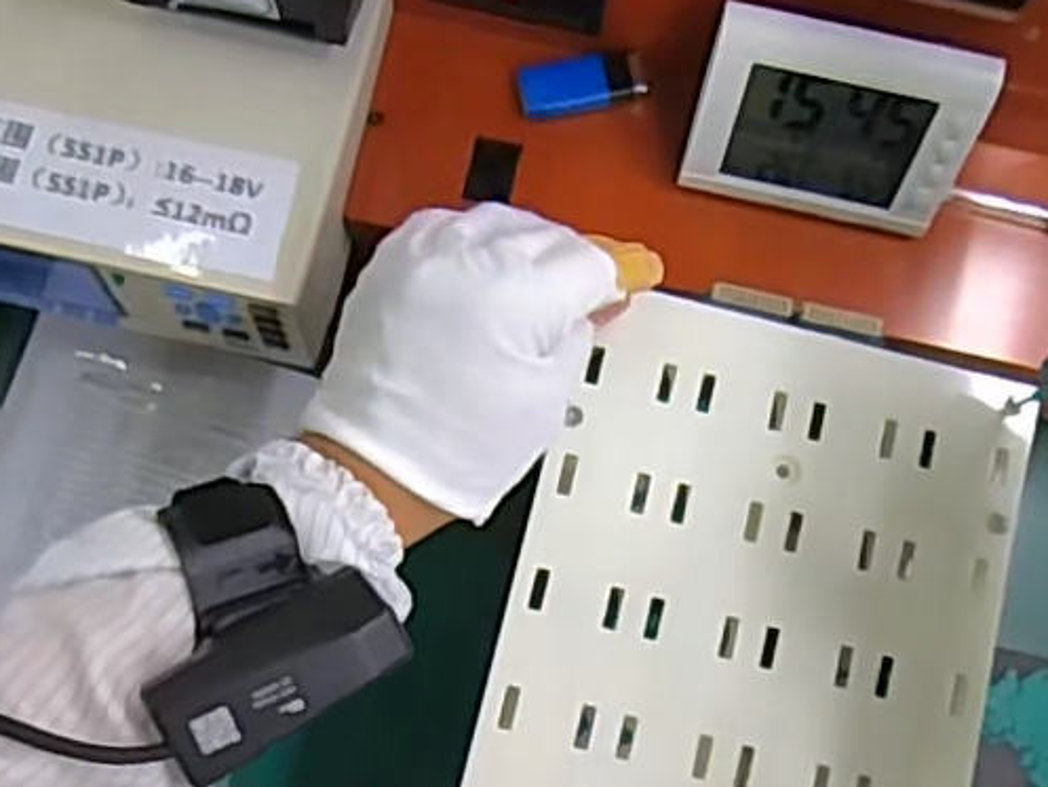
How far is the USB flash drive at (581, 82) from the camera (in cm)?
54.8
